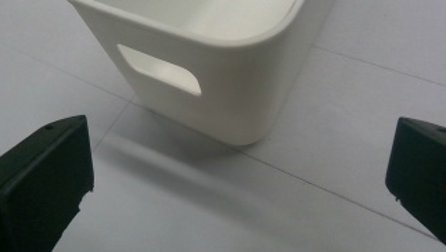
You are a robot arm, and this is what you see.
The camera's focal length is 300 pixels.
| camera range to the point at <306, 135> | 18cm |
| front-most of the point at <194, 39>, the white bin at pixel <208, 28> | The point at <194, 39> |
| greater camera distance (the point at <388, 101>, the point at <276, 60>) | The point at <388, 101> |
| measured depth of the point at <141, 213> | 17cm |
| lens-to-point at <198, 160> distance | 18cm |
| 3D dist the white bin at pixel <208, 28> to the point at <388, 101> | 13cm |
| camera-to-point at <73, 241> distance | 16cm |
